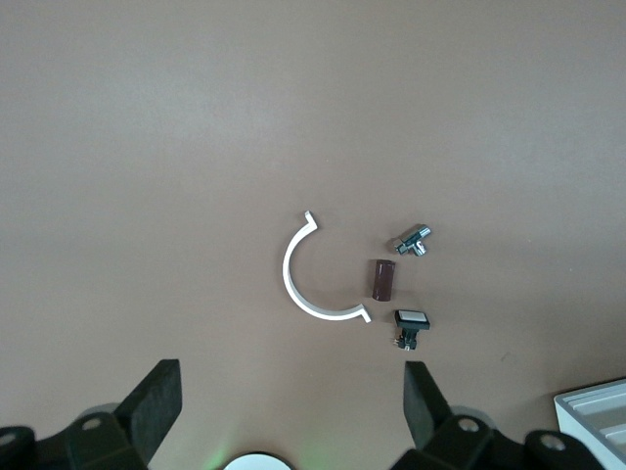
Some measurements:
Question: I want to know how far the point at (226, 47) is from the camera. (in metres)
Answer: ~0.549 metres

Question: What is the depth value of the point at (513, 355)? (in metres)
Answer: ~0.634 metres

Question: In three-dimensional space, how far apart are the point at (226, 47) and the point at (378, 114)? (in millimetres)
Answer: ~242 millimetres

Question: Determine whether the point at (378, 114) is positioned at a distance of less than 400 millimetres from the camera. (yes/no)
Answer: No

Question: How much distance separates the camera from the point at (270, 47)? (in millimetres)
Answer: ~548 millimetres

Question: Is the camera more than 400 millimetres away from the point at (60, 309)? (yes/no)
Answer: Yes

